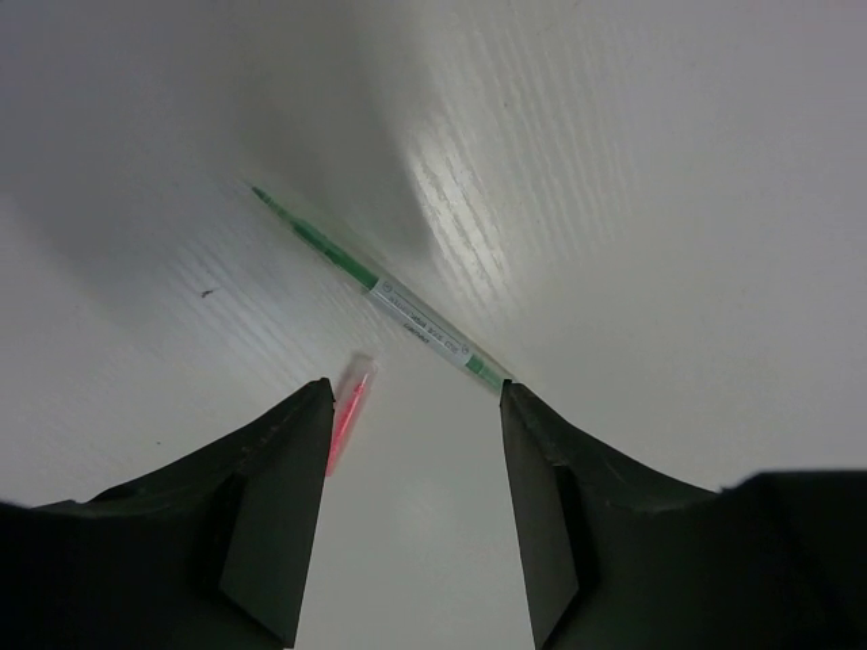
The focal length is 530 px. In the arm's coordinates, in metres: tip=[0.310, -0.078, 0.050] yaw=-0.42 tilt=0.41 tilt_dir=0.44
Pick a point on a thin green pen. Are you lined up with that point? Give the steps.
Thin green pen: at (384, 290)
Where the gripper would land: (384, 314)
Gap right in the image ≈ 0.001 m
Gap up in the image ≈ 0.010 m
Image right, in the arm's axes = (cos(yaw), sin(yaw)) = (cos(-0.42), sin(-0.42)) = (0.913, -0.408)
Image up, in the arm's axes = (-sin(yaw), cos(yaw)) = (0.408, 0.913)
Move = gap right × image right + gap up × image up = 0.001 × (0.913, -0.408) + 0.010 × (0.408, 0.913) = (0.005, 0.009) m
Goal = tip + move = (0.310, -0.078) + (0.005, 0.009) = (0.315, -0.069) m
Distance to move = √(0.005² + 0.009²) = 0.010 m
Lined up (within 0.02 m)? 0.010 < 0.02, so yes
